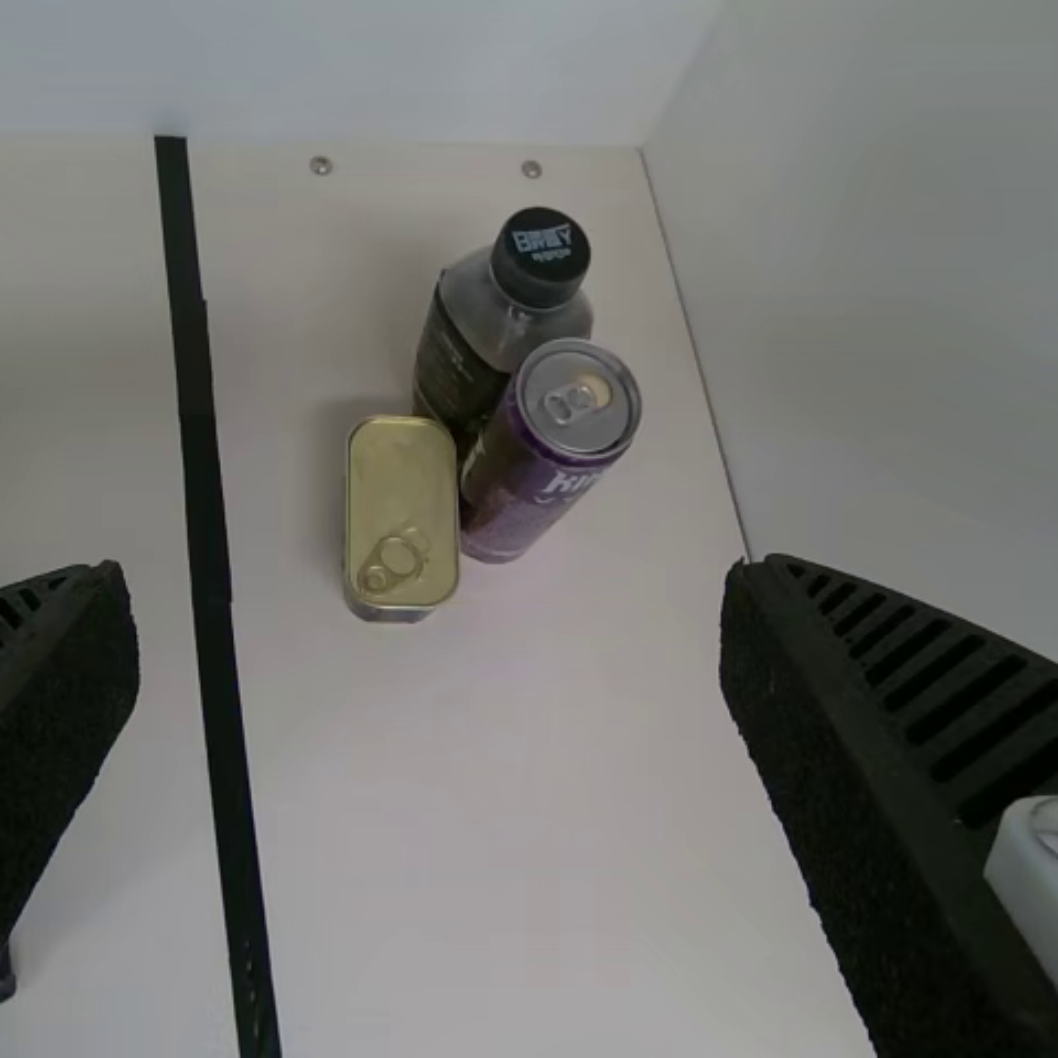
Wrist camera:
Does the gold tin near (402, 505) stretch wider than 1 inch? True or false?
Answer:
true
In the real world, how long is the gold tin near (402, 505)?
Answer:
4.1 inches
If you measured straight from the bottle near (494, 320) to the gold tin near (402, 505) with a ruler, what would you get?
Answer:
4.2 inches
